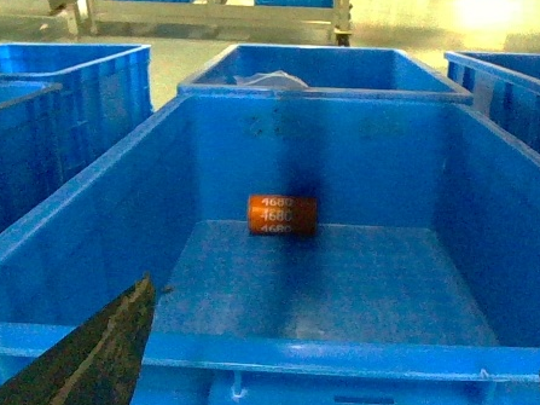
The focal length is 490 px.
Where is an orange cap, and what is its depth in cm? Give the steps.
Pixel: (282, 213)
Opposite edges: (248, 214), (316, 216)
Apparent span = √((316 − 248)² + (216 − 214)²) = 68 px
True span ≈ 7.7 cm
Depth = focal length × true span / apparent span = 490 × 7.7 / 68 = 55.5 cm
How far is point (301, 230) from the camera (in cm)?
54.8
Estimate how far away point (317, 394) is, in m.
0.17
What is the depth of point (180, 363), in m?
0.16
